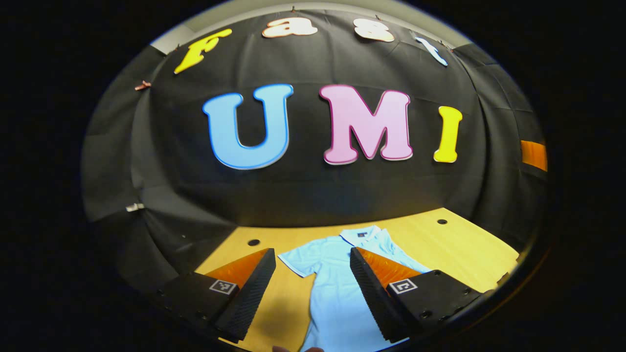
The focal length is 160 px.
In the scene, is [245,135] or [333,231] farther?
[333,231]

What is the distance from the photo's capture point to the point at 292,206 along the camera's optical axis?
59.8 centimetres

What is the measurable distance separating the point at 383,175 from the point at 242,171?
0.513 m

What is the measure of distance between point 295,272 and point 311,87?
0.664 metres

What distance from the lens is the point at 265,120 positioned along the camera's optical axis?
45.8 cm

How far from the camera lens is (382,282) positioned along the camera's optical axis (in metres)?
0.073

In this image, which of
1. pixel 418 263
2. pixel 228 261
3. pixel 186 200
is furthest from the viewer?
pixel 186 200

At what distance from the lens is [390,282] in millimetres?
71

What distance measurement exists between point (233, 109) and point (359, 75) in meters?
0.467

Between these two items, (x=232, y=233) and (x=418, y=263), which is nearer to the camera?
(x=418, y=263)

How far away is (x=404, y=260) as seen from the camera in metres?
0.337

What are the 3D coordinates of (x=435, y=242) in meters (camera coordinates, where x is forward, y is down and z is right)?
(0.391, 0.259, 0.447)

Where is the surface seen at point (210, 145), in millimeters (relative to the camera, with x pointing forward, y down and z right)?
(467, -139, -369)

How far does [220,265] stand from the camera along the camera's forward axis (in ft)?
1.200

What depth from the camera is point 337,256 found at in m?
0.459

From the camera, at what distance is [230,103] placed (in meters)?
0.428

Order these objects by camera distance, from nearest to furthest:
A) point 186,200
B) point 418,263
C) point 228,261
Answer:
1. point 418,263
2. point 228,261
3. point 186,200

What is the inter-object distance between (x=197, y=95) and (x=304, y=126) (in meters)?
0.470

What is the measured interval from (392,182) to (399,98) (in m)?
0.378

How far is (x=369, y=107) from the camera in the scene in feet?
1.503

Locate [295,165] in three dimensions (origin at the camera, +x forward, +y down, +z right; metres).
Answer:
(0.519, -0.055, -0.055)

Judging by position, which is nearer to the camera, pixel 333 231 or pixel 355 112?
pixel 355 112

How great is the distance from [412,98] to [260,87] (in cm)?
56.9
